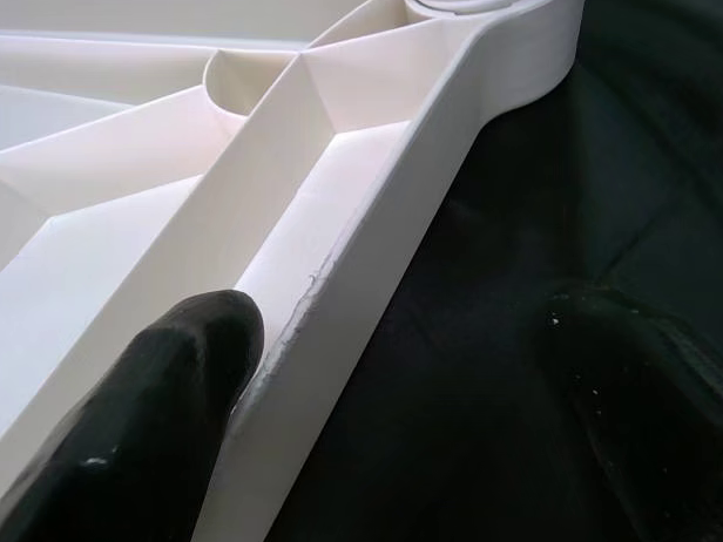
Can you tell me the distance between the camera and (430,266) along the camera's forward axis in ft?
0.432

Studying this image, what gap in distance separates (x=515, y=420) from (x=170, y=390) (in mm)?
71

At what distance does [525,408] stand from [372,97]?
0.114m

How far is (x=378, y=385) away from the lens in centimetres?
11.4

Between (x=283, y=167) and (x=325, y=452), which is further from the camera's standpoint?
(x=283, y=167)

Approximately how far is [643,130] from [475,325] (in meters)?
0.086

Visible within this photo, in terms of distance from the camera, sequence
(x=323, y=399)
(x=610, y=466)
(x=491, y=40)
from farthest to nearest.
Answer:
1. (x=491, y=40)
2. (x=323, y=399)
3. (x=610, y=466)

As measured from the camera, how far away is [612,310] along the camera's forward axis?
0.247 feet

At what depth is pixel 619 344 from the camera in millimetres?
72

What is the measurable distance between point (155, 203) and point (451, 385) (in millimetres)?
145

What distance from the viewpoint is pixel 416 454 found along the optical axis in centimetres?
10.3

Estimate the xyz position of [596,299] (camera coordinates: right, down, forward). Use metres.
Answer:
(0.039, 0.005, 0.080)

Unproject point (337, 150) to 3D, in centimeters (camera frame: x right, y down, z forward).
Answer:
(-0.9, -4.5, 17.9)

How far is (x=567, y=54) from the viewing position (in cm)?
15.0

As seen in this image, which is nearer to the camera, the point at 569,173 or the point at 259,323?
the point at 259,323

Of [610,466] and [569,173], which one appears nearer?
[610,466]

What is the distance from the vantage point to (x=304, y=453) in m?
0.103

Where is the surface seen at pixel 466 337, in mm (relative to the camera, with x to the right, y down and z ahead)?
(26, 16, 117)

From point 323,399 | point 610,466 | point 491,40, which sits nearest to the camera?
point 610,466

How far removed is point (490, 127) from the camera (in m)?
0.166

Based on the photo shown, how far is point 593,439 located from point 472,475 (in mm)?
28

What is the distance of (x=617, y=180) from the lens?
137 mm

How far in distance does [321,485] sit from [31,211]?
0.198 meters
